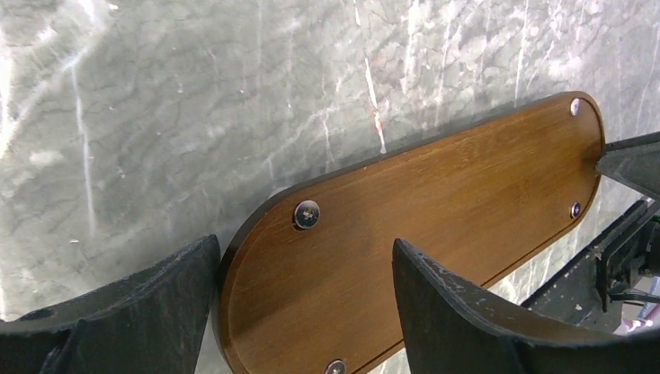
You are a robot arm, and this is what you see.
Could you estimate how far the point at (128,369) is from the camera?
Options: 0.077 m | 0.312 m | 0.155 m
0.077 m
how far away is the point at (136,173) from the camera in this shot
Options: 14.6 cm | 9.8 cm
14.6 cm
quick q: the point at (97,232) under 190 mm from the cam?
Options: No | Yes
Yes
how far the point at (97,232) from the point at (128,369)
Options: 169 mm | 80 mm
80 mm
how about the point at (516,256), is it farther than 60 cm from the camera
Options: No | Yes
No
